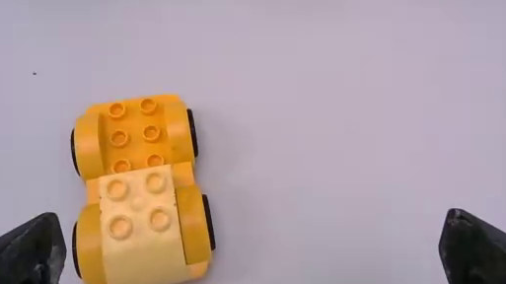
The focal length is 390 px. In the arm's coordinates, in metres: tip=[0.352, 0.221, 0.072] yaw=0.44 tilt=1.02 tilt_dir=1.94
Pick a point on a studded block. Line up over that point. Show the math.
Studded block: pixel (143, 229)
Going straight down, the gripper lands at: (229, 282)
Error right in the picture ≈ -0.038 m
Error up in the picture ≈ 0.015 m
Picture right, in the arm's axes = (cos(yaw), sin(yaw)) = (cos(0.44), sin(0.44)) = (0.905, 0.426)
Picture up, in the arm's axes = (-sin(yaw), cos(yaw)) = (-0.426, 0.905)
Move = error right × picture right + error up × picture up = -0.038 × (0.905, 0.426) + 0.015 × (-0.426, 0.905) = (-0.041, -0.003) m
New position = tip + move = (0.352, 0.221) + (-0.041, -0.003) = (0.311, 0.218) m
Length of the move = √((-0.041)² + (-0.003)²) = 0.041 m
Lined up before the move (within 0.02 m)? 0.041 ≥ 0.02, so no
